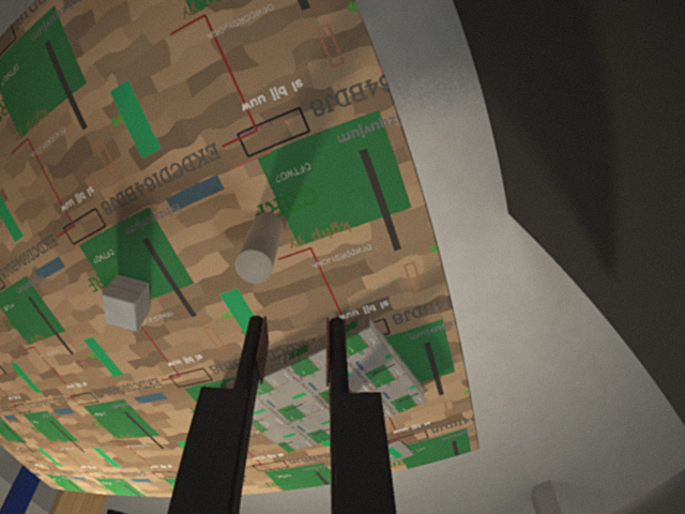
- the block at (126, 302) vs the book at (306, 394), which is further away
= book
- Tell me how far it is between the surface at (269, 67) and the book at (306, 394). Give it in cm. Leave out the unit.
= 33.6
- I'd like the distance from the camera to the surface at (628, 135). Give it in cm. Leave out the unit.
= 40.4
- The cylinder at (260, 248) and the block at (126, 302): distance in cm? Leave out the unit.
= 16.7
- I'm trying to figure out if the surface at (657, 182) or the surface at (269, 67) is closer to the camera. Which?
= surface at (269, 67)
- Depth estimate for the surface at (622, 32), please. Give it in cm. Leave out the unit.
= 32.1
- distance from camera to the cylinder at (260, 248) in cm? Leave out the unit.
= 26.3
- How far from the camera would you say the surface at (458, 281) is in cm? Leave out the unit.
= 121.7
